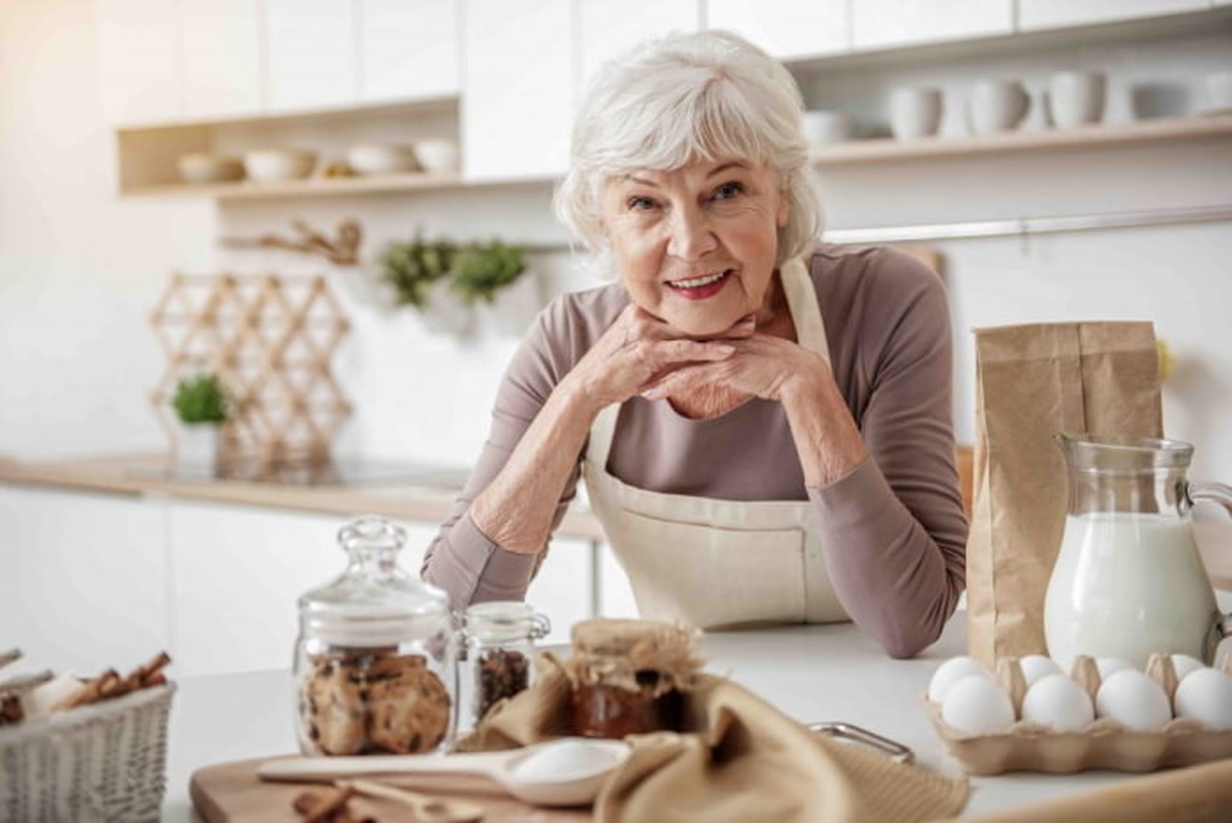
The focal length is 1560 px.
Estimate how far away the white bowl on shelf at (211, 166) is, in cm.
425.8
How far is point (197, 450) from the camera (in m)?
4.113
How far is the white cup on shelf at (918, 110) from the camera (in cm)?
307.6
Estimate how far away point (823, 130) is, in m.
3.168
